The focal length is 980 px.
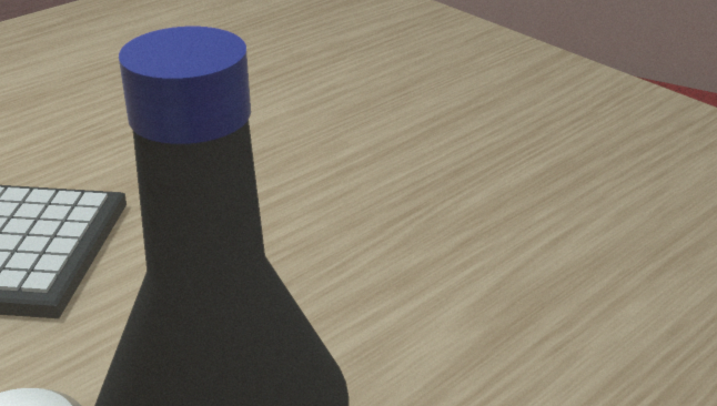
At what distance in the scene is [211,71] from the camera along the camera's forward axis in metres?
0.23

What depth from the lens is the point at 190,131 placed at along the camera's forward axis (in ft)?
0.76

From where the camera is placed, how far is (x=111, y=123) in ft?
2.75

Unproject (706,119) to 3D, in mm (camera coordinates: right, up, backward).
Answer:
(300, 72, -836)

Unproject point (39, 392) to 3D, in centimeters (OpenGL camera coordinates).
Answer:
(-12.0, -7.1, -37.8)

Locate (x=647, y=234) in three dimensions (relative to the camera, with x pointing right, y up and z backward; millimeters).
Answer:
(205, -23, -693)

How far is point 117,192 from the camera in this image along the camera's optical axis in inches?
28.33

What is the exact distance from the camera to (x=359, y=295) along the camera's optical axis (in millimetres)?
639

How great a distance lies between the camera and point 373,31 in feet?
3.27

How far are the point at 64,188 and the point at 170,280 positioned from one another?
1.727 ft

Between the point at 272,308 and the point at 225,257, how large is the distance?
0.079 ft

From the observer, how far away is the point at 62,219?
27.00 inches

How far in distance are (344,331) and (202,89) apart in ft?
1.31

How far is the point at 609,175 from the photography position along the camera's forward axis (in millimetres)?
760

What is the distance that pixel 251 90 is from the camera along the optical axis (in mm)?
888
